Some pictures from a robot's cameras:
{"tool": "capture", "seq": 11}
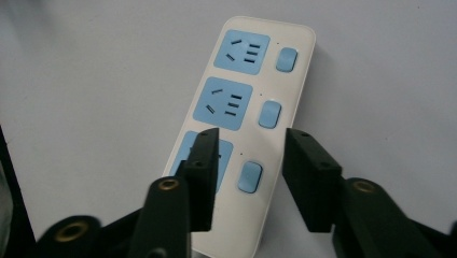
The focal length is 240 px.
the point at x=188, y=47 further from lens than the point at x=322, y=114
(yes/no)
yes
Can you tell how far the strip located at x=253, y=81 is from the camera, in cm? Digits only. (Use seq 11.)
16.0
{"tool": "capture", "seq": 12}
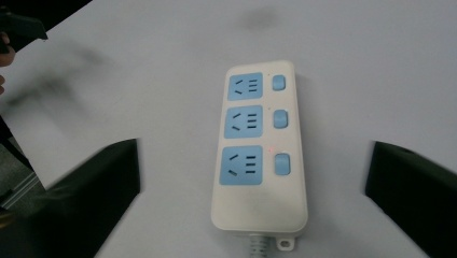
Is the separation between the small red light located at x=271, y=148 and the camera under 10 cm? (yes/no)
no
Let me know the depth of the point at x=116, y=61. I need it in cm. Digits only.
37.2
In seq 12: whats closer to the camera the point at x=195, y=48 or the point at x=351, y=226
point at x=351, y=226
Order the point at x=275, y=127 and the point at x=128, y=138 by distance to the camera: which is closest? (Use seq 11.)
point at x=275, y=127
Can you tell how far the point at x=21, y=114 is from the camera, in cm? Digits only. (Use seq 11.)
22.8
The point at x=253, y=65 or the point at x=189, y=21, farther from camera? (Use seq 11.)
point at x=189, y=21
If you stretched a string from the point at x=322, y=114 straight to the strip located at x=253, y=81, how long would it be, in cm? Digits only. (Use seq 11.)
5.9
